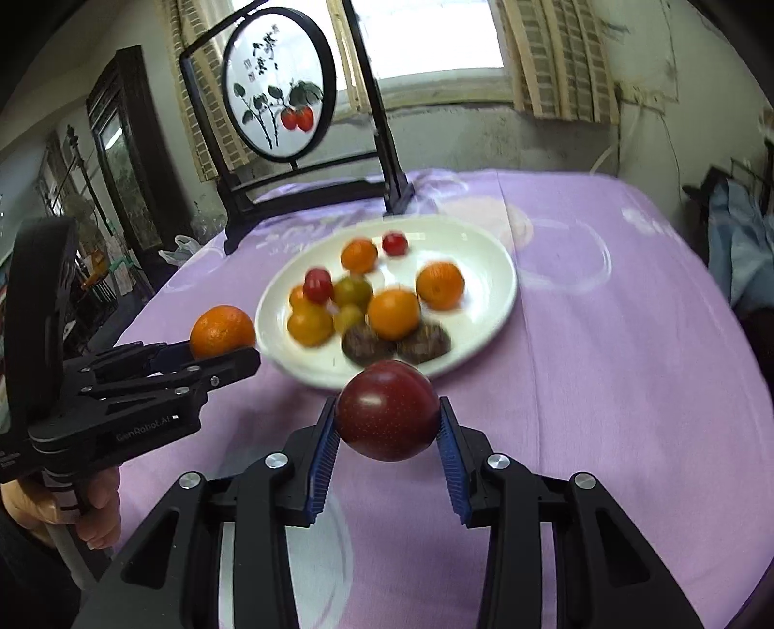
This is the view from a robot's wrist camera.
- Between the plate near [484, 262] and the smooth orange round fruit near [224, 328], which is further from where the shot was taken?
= plate
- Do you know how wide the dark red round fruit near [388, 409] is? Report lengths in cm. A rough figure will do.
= 4
